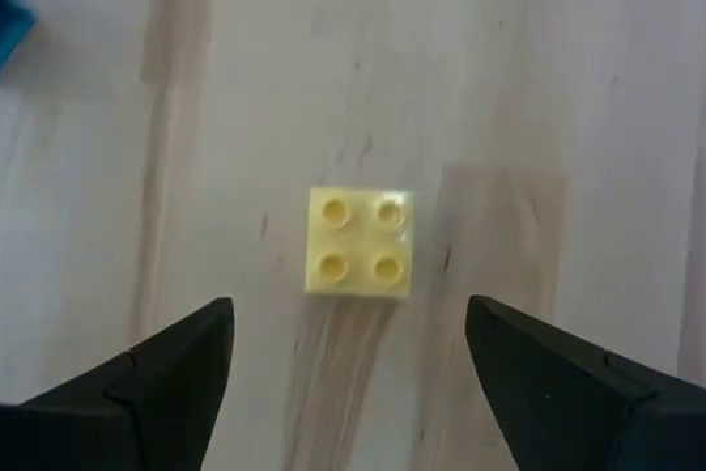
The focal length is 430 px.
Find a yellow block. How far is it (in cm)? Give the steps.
Pixel: (358, 242)
Edge pixels: (357, 295), (362, 188)
Size in pixels = sqrt((362 - 357)^2 + (295 - 188)^2) = 107 px
Real size: about 3.2 cm
Depth = focal length * real size / size in pixels = 430 * 3.2 / 107 = 12.9 cm
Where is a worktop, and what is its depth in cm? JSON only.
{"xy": [573, 156], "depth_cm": 14.6}
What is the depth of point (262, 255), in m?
0.147
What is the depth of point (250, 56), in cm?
14.9
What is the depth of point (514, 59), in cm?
14.8
